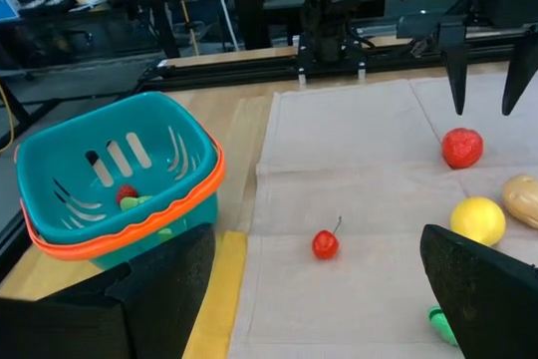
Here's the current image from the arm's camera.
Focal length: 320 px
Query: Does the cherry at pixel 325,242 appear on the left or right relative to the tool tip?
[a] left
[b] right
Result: [b] right
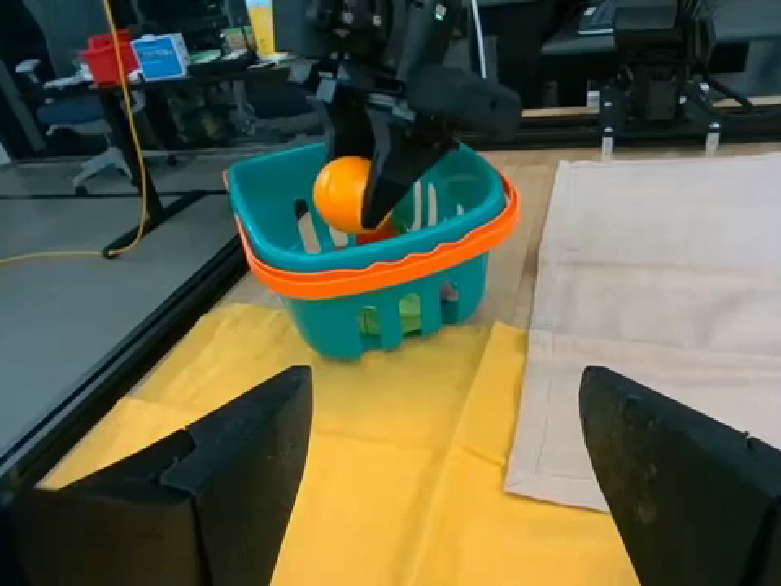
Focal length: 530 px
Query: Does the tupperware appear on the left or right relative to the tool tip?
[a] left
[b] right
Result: [a] left
